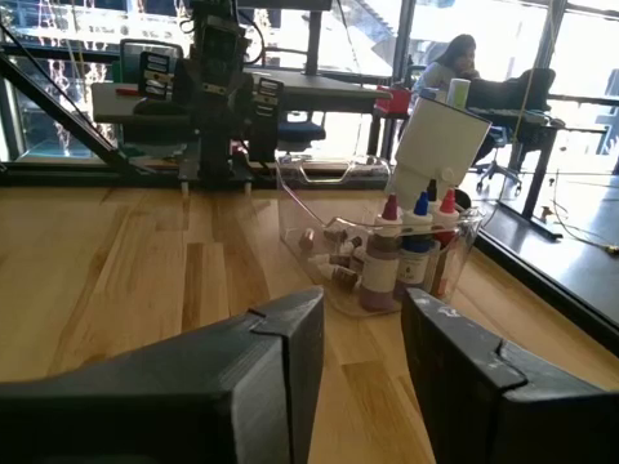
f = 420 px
Measured from the camera, the farther of the spot at column 40, row 273 and the spot at column 151, row 79 is the spot at column 151, row 79.
Measured from the camera, the farther of the spot at column 565, row 215 and the spot at column 479, row 384 is the spot at column 565, row 215.
Measured from the camera, the farther of the spot at column 503, row 21 and the spot at column 542, row 249 is the spot at column 503, row 21.
The distance separating the spot at column 542, row 249 and the spot at column 237, row 101 is roughly 259.3 cm.
Looking through the camera, the spot at column 237, row 101 is about 57.8 cm away.
Straight-line distance, the spot at column 40, row 273 to the spot at column 565, row 215: 351.4 cm.
